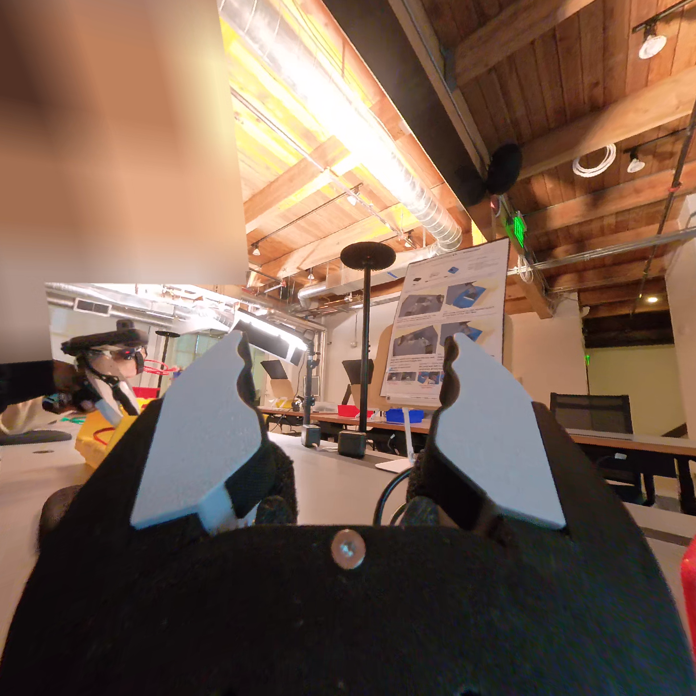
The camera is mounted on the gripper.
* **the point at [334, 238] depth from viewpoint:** 4.55 m
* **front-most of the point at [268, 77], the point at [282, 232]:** the point at [268, 77]
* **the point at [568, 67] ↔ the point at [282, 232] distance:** 3.67 m
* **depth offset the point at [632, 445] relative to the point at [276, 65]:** -0.32 m
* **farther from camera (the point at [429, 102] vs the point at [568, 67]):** the point at [568, 67]
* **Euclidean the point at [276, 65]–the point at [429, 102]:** 0.95 m
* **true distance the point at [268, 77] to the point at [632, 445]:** 3.43 m
